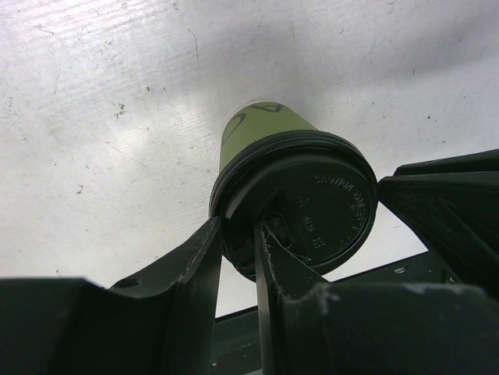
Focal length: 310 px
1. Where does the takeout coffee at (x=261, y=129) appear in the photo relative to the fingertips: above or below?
above
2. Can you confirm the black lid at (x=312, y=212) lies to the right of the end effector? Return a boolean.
true
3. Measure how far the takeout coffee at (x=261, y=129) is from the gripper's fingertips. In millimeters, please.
57 mm
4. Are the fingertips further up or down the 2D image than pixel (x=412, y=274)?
up
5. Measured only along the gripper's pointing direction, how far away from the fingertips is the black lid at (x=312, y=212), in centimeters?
0.6 cm
